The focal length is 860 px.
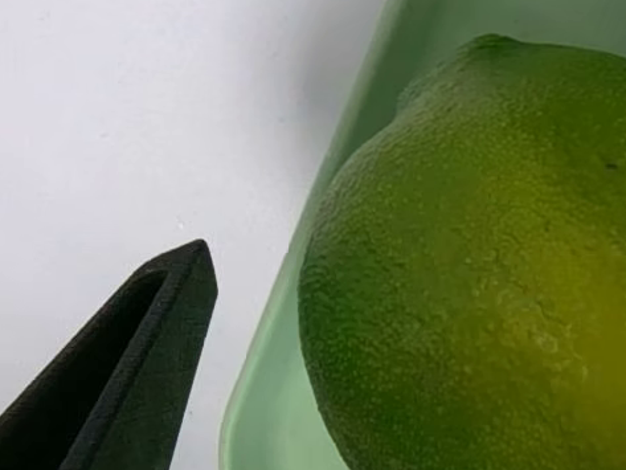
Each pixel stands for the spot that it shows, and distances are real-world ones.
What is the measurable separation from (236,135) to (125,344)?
8.0cm

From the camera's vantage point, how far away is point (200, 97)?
0.590 ft

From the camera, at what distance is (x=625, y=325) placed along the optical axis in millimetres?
73

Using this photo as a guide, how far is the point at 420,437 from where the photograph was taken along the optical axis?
81mm

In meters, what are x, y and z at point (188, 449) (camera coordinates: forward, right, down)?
(0.201, -0.028, 0.049)

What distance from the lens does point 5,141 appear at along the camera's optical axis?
0.701 ft

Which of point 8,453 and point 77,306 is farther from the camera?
point 77,306

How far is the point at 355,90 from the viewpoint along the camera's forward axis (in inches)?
5.83

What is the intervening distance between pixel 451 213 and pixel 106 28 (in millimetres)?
127

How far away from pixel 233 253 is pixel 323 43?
0.047 metres

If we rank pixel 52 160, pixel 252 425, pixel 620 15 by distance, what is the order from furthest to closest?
pixel 52 160 → pixel 252 425 → pixel 620 15

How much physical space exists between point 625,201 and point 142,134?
0.428 ft

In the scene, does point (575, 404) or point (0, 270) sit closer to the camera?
point (575, 404)

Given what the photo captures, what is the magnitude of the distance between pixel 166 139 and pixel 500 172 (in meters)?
0.116

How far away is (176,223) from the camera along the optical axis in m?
0.189

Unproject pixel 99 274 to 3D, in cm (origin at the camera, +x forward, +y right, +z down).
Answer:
(20.5, -4.7, 1.0)

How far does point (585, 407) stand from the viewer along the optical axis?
72 millimetres

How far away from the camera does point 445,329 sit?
0.080 metres

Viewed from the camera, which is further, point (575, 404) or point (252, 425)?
point (252, 425)

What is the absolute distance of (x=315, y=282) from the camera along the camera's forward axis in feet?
0.311

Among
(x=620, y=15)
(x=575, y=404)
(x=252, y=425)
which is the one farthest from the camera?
(x=252, y=425)

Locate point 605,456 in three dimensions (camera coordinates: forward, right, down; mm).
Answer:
(72, 26, 20)
